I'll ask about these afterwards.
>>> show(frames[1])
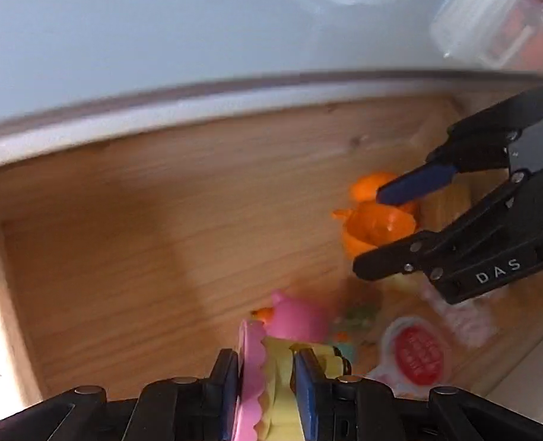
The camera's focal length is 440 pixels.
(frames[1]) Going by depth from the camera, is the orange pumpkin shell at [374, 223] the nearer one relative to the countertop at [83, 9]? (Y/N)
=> N
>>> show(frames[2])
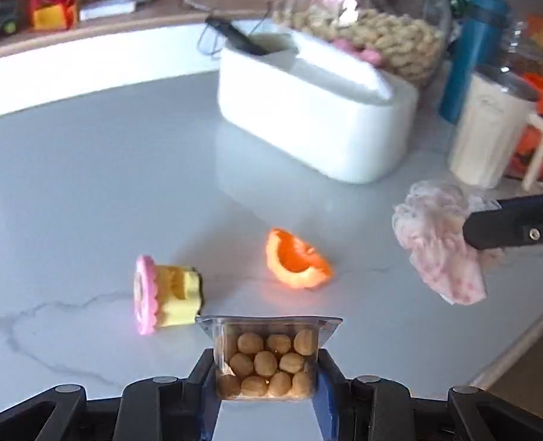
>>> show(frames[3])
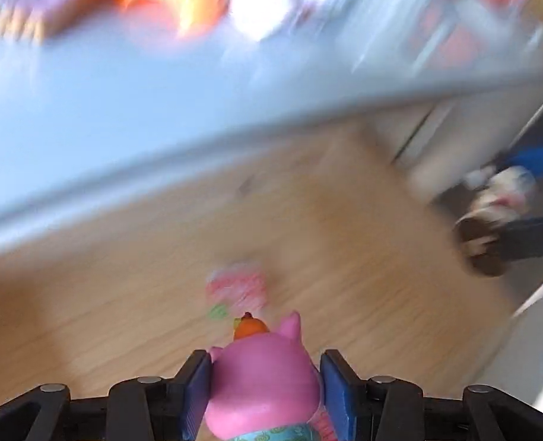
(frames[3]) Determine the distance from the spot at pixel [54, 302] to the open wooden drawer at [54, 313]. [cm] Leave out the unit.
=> 0.7
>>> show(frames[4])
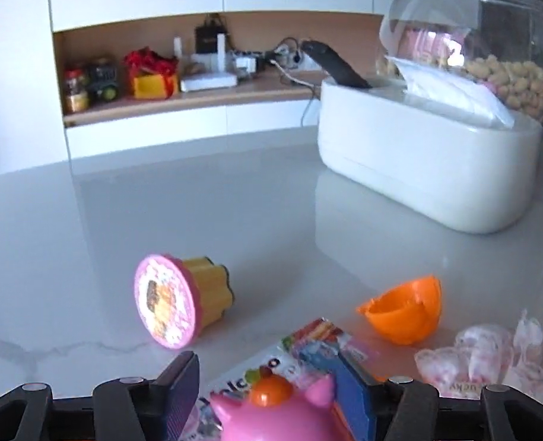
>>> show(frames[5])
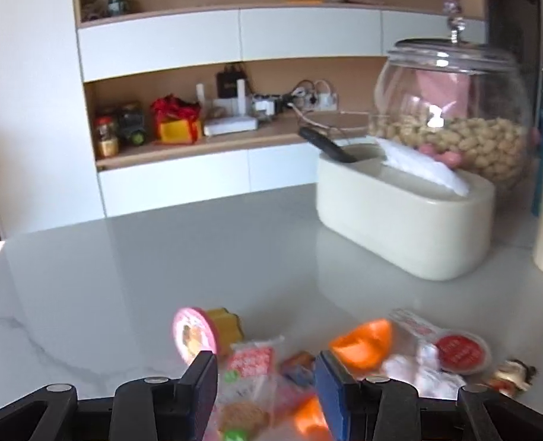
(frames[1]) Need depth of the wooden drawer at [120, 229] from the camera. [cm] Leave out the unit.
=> 28.0
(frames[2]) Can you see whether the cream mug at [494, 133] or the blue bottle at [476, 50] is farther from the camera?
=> blue bottle
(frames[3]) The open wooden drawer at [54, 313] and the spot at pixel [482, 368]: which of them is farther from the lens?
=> spot at pixel [482, 368]
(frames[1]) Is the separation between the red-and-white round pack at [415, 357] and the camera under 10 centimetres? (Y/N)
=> N
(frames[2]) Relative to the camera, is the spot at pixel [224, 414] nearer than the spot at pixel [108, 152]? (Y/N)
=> Y
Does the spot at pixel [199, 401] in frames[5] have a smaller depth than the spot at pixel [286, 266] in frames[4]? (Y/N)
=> Y
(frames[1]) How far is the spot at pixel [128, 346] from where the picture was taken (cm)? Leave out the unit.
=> 24.3
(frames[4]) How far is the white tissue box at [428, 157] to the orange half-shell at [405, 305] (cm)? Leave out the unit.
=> 16.7
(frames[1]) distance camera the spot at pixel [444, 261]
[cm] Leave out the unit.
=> 19.2
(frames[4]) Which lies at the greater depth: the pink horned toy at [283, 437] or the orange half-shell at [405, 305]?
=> orange half-shell
